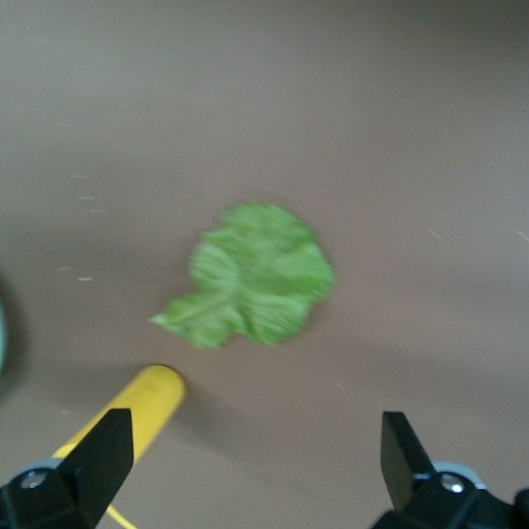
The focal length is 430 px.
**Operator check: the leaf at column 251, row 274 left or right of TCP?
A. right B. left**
B.

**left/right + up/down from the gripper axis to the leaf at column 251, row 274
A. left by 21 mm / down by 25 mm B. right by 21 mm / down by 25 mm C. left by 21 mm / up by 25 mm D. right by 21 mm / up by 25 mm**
C.

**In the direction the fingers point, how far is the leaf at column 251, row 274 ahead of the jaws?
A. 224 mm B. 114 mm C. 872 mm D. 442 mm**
A.

